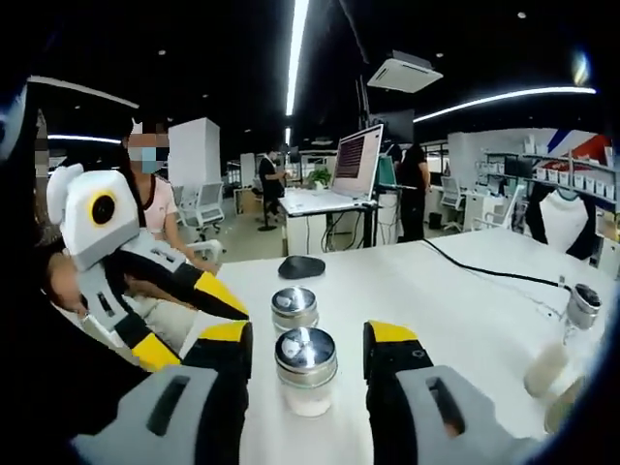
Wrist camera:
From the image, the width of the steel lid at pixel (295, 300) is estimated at 4.2 centimetres.
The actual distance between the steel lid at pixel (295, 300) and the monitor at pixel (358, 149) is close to 62.8 centimetres.
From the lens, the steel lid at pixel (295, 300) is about 18.5 centimetres away.
